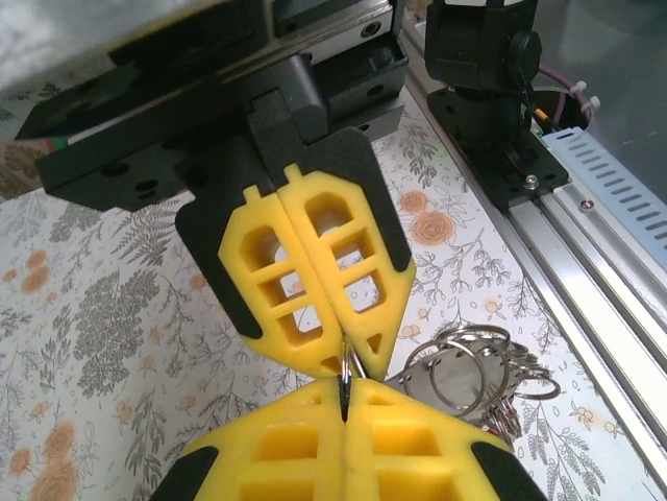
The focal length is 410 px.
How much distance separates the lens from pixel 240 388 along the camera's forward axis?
34.5cm

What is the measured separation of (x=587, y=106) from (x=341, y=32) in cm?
41.4

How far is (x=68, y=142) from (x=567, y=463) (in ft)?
1.001

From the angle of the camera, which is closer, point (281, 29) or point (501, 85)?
point (281, 29)

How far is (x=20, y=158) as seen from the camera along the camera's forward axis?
675 mm

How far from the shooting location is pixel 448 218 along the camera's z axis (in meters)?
0.389

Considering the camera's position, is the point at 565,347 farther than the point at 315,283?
Yes

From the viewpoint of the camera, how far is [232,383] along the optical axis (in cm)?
35.0

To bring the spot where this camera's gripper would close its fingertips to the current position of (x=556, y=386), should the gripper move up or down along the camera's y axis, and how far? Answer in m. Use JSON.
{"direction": "down", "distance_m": 0.058}

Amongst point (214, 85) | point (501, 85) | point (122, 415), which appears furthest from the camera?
point (122, 415)

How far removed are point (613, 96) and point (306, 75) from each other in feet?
1.496

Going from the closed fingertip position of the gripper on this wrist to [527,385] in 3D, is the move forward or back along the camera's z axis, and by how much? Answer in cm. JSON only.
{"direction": "forward", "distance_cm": 18.9}

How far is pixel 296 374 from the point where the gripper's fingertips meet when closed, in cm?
25.7

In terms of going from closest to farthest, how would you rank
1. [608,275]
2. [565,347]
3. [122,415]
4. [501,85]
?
1. [565,347]
2. [608,275]
3. [501,85]
4. [122,415]

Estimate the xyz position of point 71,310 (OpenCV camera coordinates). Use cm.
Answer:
(-30.6, 6.8, 46.2)

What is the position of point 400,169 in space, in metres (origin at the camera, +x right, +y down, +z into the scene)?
(0.070, -0.089, 0.446)

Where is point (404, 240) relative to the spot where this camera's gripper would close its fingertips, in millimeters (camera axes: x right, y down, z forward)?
(16, -37, 12)

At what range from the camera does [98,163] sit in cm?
9.4

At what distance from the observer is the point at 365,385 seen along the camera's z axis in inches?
3.36

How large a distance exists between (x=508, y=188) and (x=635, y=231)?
106mm

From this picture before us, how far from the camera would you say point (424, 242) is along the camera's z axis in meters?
0.380

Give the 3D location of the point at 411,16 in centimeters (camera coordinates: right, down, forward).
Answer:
(11.6, -36.7, 63.0)

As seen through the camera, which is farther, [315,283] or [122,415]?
[122,415]

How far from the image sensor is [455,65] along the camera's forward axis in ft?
1.118

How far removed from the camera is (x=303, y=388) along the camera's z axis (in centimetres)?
8.4

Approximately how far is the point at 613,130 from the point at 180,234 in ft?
1.453

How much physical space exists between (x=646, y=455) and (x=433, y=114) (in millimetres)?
379
